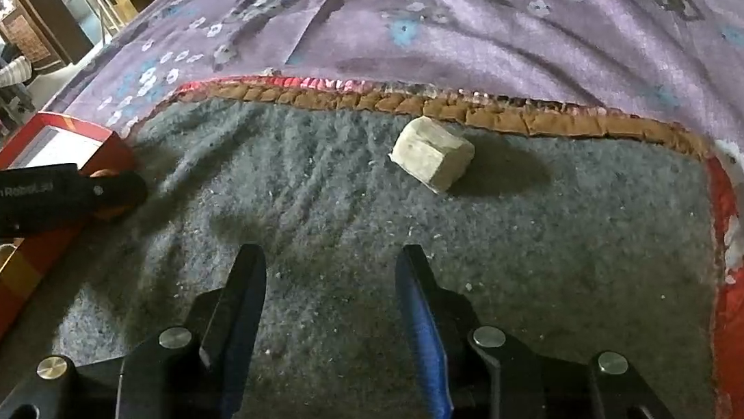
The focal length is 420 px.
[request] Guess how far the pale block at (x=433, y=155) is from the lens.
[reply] About 17 cm.
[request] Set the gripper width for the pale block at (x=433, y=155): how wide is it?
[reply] I'd say 3 cm.
